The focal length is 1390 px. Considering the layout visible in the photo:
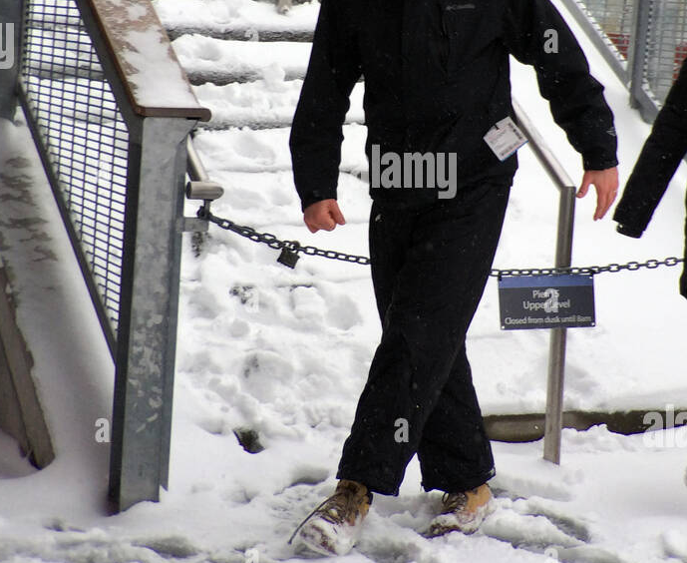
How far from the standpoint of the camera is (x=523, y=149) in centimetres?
581

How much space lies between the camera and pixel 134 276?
3546 mm

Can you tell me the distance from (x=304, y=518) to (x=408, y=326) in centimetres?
63

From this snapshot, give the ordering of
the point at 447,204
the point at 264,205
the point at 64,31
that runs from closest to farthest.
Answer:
the point at 447,204, the point at 64,31, the point at 264,205

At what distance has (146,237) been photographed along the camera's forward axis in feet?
11.6

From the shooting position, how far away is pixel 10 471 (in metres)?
3.90

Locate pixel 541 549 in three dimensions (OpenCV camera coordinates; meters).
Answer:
(0.50, 0.68, 3.53)

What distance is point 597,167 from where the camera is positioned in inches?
138

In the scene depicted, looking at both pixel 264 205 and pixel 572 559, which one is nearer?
pixel 572 559

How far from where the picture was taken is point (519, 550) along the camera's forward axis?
349 cm

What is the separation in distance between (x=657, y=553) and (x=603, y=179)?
3.13ft

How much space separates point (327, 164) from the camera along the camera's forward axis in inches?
144

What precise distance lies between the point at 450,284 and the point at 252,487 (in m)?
0.87

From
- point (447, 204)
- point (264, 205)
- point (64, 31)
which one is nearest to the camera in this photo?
point (447, 204)

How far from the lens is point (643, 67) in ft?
19.9

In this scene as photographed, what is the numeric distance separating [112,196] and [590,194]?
2612 millimetres

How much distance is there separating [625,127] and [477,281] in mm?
2676

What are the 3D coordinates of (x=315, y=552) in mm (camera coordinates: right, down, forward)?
(-67, 656, 3422)

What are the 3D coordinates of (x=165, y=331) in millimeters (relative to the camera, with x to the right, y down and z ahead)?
(-458, 128, 3610)

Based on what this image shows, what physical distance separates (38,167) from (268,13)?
208cm

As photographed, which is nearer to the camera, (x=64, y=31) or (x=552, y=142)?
(x=64, y=31)

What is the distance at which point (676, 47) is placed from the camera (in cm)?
597

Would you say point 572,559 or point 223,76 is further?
point 223,76
